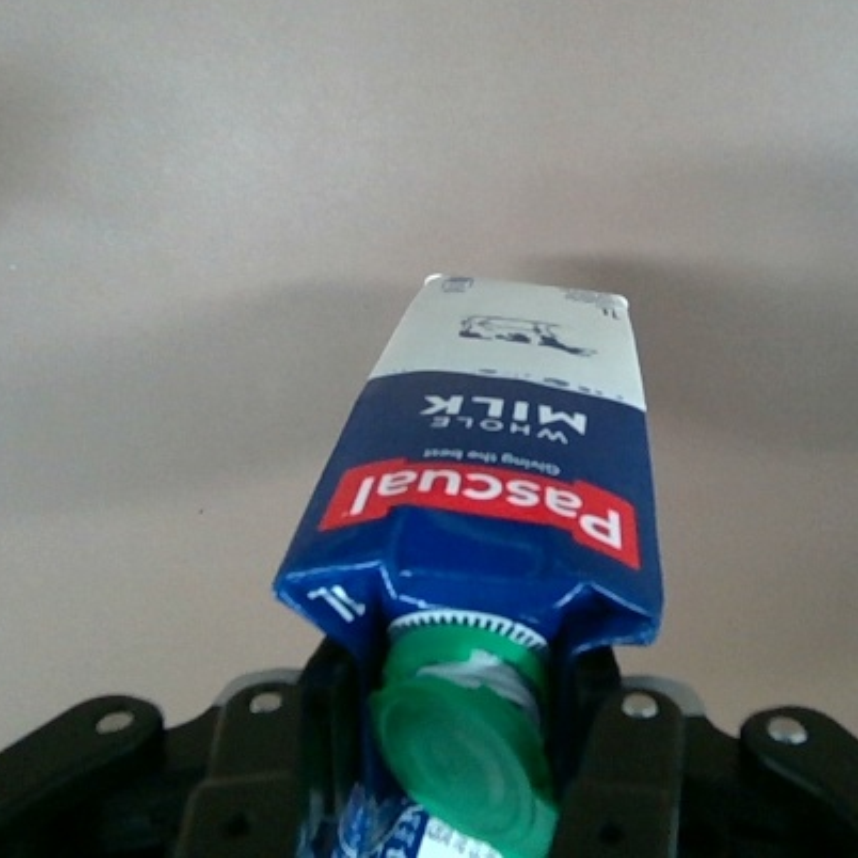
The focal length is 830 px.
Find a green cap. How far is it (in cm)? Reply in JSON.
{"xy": [459, 745], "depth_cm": 12.5}
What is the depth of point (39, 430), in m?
0.445
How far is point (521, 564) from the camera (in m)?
0.132
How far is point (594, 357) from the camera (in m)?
0.205
